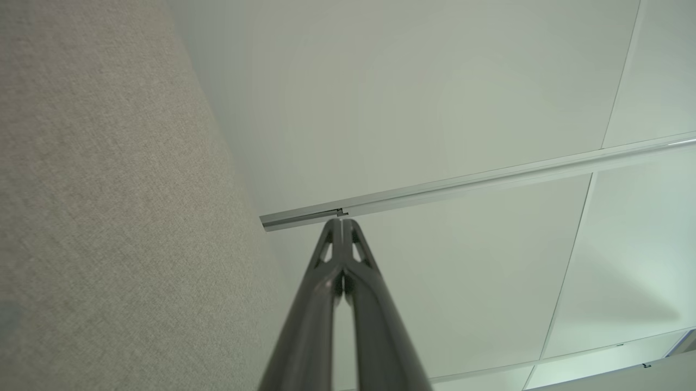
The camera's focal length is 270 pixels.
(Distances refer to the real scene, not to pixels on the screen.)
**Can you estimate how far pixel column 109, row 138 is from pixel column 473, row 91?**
About 0.691 m.

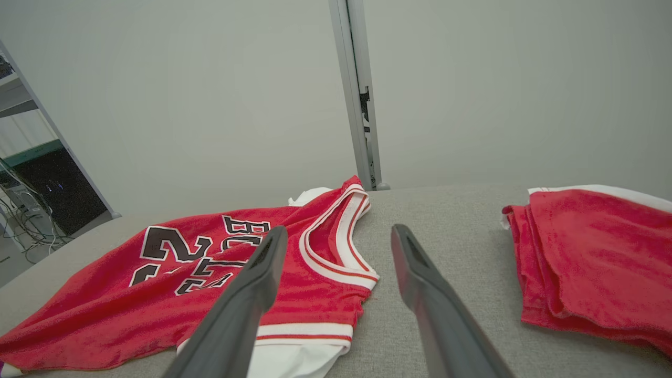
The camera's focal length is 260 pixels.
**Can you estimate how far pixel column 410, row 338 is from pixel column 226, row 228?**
About 0.256 m.

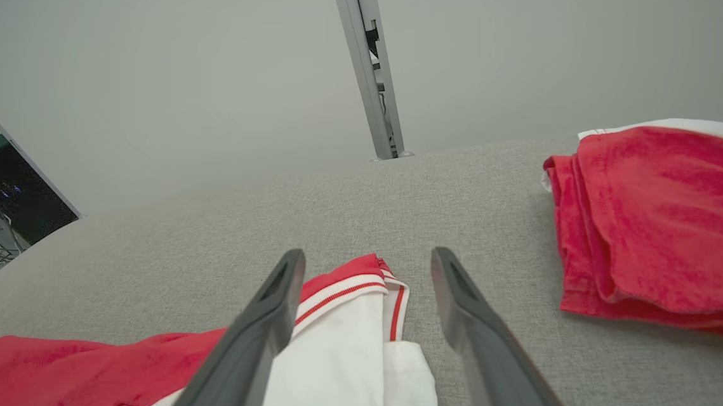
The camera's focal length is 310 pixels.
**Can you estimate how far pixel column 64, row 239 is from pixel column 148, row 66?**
About 0.399 m.

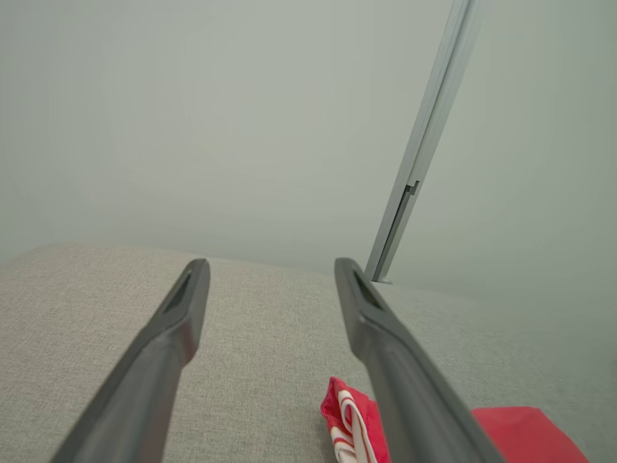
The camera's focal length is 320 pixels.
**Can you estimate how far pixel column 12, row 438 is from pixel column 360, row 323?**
About 0.251 m.

